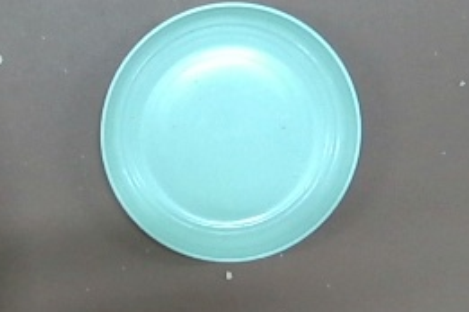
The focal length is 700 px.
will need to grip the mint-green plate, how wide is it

Approx. 19.7 centimetres.

